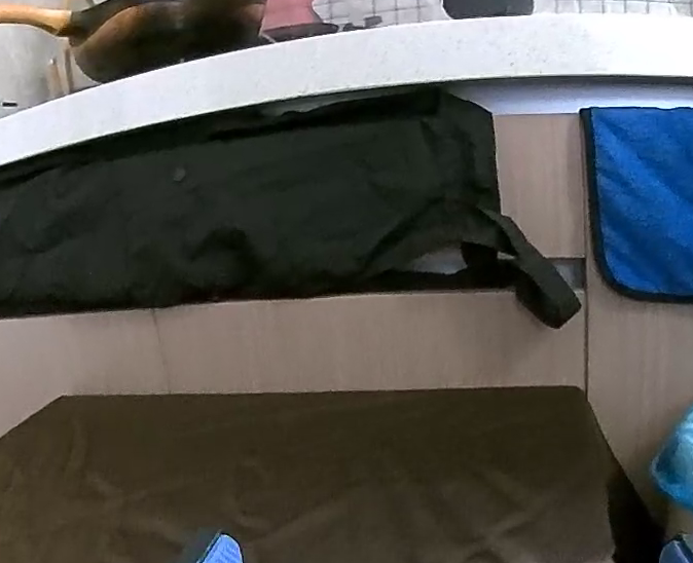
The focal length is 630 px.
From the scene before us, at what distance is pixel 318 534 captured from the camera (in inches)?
14.63

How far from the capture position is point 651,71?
0.452 meters

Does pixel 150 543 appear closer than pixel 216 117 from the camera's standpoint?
Yes

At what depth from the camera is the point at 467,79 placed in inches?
19.68

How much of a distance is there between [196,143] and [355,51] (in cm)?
18.1

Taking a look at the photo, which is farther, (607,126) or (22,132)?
(22,132)

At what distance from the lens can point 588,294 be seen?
0.526 m

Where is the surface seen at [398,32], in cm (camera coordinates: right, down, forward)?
(3.7, -21.1, 50.5)

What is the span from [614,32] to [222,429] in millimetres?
475

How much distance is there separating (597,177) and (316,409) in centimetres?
32.0

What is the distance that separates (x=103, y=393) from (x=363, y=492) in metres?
0.415

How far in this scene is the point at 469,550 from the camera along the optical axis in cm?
33.3

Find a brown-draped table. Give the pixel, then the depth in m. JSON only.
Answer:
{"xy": [282, 483], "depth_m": 0.443}

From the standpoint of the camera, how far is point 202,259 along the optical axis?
1.985 ft

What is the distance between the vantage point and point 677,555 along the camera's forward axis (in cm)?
9.2

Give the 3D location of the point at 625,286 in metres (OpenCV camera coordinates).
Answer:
(0.237, 0.000, 0.506)

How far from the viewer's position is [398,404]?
0.559 metres

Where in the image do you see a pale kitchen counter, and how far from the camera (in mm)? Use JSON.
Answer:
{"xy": [445, 54], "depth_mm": 498}
